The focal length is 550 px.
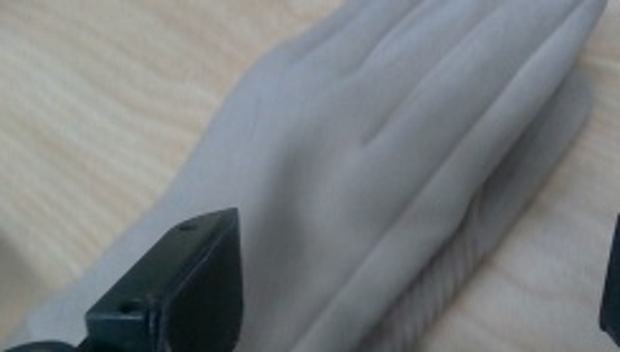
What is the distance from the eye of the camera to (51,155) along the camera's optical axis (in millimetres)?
222

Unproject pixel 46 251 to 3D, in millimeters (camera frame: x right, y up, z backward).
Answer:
(-90, -27, -197)

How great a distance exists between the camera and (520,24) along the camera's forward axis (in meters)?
0.137

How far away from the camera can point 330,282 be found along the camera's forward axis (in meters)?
0.138

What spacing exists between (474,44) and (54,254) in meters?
0.153

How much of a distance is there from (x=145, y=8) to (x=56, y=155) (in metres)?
0.078

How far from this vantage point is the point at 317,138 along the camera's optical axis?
13.5 cm

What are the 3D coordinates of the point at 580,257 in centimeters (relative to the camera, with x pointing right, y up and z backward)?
(7.4, -2.2, -14.2)

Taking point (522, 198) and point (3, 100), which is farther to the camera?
point (3, 100)

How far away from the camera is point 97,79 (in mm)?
239

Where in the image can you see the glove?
(390, 173)

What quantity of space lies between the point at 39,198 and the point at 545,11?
182 millimetres

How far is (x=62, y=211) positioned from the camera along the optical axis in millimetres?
205

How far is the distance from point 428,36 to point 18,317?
157 mm

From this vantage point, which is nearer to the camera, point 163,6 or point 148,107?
point 148,107

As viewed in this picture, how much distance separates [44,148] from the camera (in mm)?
226

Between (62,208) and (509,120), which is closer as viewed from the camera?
(509,120)

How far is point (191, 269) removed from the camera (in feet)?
0.258
